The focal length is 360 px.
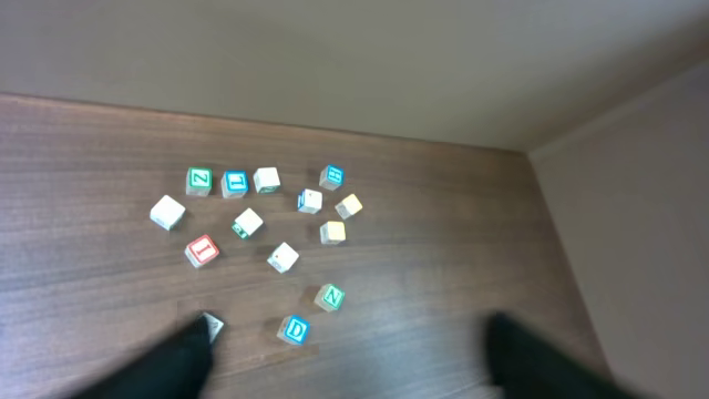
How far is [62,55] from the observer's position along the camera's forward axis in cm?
41.5

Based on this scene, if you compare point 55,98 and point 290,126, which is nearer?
point 55,98

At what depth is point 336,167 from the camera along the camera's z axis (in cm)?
63.3

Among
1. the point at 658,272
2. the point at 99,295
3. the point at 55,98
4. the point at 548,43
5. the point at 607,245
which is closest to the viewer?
the point at 99,295

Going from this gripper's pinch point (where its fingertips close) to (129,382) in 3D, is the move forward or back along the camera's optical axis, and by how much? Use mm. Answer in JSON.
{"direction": "back", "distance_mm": 31}

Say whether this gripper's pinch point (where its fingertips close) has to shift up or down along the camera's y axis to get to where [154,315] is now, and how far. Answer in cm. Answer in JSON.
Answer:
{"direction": "down", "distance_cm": 10.9}

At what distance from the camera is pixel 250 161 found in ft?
1.93

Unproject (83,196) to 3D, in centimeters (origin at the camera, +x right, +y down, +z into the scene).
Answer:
(-34.7, -0.5, 45.3)

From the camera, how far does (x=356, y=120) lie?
2.258 feet

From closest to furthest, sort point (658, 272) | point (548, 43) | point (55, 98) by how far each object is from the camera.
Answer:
point (55, 98), point (548, 43), point (658, 272)

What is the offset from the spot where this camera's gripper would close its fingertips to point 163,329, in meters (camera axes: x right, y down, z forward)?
(-0.239, 0.127, 0.348)

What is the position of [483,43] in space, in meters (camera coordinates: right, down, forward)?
(0.196, -0.241, 0.551)

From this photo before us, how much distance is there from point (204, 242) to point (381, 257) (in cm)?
30.5

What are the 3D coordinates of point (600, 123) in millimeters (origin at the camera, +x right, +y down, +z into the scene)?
(600, -189, 874)

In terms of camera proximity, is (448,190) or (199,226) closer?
(199,226)

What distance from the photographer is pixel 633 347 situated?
2.701ft

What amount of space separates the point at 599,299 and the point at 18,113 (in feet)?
3.84

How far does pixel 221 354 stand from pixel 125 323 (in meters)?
0.12

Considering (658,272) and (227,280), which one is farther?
(658,272)

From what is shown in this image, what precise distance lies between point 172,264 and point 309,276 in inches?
7.73

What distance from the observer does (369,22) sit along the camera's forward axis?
0.47 meters

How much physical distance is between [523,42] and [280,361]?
0.61 meters

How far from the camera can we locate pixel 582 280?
913 mm

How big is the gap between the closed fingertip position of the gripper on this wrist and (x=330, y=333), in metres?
0.48

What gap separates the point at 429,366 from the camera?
61.4cm

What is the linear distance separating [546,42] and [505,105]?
0.18 metres

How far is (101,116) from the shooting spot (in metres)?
0.50
